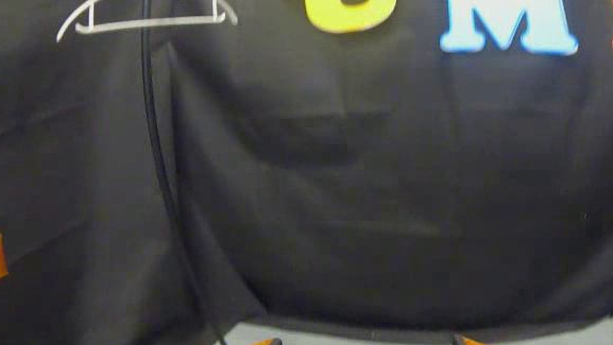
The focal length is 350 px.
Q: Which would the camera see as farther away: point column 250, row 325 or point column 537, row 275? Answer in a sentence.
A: Comparing point column 537, row 275 and point column 250, row 325, the more distant object is point column 250, row 325.
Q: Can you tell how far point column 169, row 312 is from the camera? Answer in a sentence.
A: By my estimate, point column 169, row 312 is 108.7 cm from the camera.
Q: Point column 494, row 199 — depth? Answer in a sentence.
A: The range from the camera to point column 494, row 199 is 84.0 cm.
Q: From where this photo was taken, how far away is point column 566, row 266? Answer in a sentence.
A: Relative to the camera, point column 566, row 266 sits at a depth of 81.3 cm.
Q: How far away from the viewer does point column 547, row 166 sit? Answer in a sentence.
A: Point column 547, row 166 appears at a camera distance of 74.7 cm.
